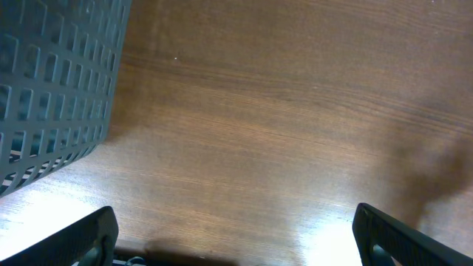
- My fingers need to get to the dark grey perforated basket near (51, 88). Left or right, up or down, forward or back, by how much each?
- left: 18.0 cm / up: 1.1 cm / forward: 15.4 cm
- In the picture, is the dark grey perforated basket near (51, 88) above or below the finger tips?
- above
